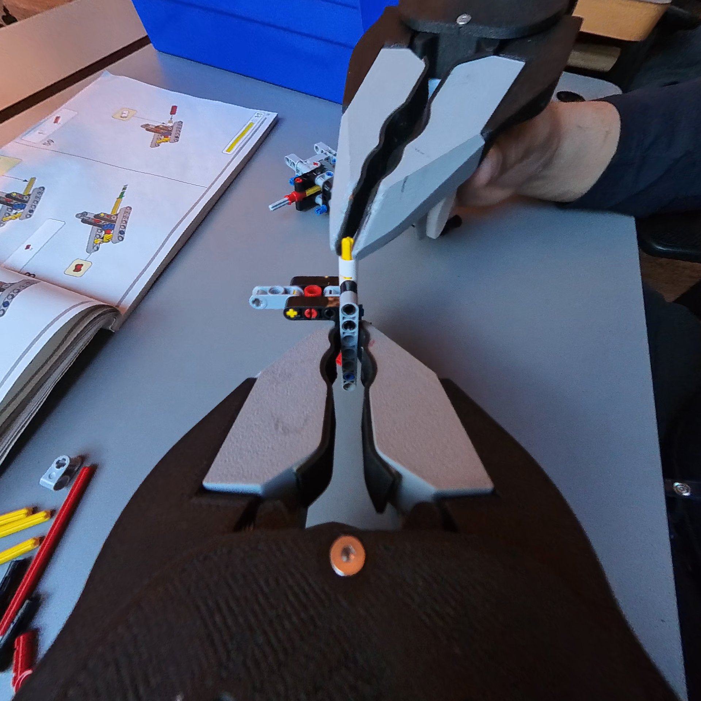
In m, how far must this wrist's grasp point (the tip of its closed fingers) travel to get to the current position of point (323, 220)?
0.131

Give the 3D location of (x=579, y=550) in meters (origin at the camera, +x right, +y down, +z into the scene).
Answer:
(0.042, 0.037, 0.054)

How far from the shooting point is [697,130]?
0.678 feet

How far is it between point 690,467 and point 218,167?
0.473 m

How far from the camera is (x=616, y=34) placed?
1.177 feet

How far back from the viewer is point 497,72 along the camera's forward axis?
0.117 m

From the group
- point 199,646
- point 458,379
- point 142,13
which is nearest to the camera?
point 199,646

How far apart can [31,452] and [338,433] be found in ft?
0.517

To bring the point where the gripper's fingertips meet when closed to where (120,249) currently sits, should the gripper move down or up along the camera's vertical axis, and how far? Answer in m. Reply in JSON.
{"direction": "up", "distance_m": 0.057}

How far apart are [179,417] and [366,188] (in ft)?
0.496

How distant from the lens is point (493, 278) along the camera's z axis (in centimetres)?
22.3

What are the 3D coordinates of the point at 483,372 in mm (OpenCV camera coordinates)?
(84, 14, 186)

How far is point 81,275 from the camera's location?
198 mm

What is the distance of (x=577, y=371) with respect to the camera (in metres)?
0.190

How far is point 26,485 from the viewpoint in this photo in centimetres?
14.4

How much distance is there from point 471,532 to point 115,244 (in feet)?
0.886

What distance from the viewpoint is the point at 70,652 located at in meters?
0.043

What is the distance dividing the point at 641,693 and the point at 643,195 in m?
0.327

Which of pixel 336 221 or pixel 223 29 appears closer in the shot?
pixel 336 221

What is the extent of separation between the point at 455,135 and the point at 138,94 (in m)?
0.369

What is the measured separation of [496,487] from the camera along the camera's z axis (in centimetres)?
6.4

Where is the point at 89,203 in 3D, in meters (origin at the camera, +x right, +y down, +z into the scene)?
(-0.202, -0.113, 0.227)

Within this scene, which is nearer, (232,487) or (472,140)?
(232,487)

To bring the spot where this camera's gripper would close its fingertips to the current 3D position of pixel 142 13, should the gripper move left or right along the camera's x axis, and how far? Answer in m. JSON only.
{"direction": "left", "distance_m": 0.233}

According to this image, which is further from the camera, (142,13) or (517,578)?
(142,13)

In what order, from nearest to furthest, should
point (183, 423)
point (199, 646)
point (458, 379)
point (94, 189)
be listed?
point (199, 646), point (183, 423), point (458, 379), point (94, 189)

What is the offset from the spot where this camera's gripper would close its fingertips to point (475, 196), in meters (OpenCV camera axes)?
(0.086, -0.091, 0.051)
